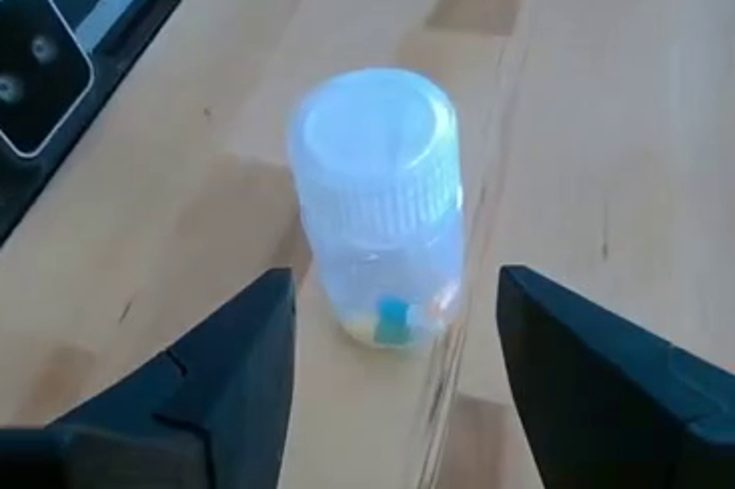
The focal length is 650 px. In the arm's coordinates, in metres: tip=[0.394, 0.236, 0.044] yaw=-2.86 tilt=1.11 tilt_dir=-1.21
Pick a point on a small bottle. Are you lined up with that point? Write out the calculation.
Small bottle: pixel (375, 161)
Where the gripper would land if lowered straight down: (427, 413)
Offset right in the image ≈ -0.004 m
Offset up in the image ≈ 0.020 m
Image right, in the arm's axes = (cos(yaw), sin(yaw)) = (cos(-2.86), sin(-2.86)) = (-0.961, -0.278)
Image up, in the arm's axes = (-sin(yaw), cos(yaw)) = (0.278, -0.961)
Move = offset right × image right + offset up × image up = -0.004 × (-0.961, -0.278) + 0.020 × (0.278, -0.961) = (0.009, -0.018) m
Target = tip + move = (0.394, 0.236) + (0.009, -0.018) = (0.403, 0.218) m
Distance to move = √(0.009² + (-0.018)²) = 0.02012 m
Lined up (within 0.02 m)? 0.02012 ≥ 0.02, so no
